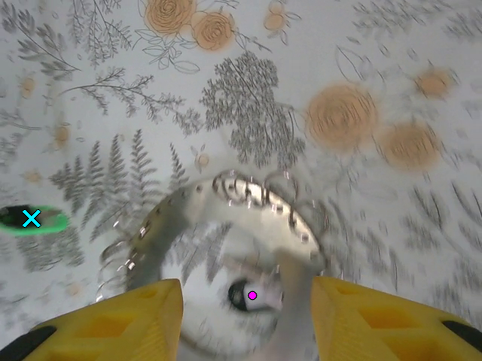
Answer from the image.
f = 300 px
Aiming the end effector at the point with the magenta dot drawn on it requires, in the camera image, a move down.
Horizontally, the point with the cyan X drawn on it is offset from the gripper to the left.
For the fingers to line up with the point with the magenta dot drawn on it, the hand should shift 5 millimetres right.
